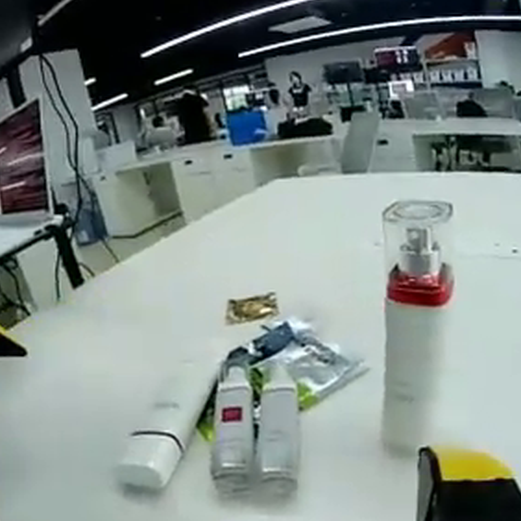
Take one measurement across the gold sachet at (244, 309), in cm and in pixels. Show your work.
Actual span ~ 6.3 cm
Edges: (226, 313), (275, 304)
Span in the image = sqrt((275 - 226)**2 + (313 - 304)**2) = 50 px
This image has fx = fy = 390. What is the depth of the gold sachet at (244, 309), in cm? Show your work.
Distance from the camera = focal length * actual span / span in the image = 390 * 6.3 / 50 = 49.1 cm
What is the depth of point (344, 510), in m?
0.21
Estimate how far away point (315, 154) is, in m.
2.87
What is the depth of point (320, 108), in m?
5.42
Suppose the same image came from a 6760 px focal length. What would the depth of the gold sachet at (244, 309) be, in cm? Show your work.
Distance from the camera = focal length * actual span / span in the image = 6760 * 6.3 / 50 = 851.8 cm
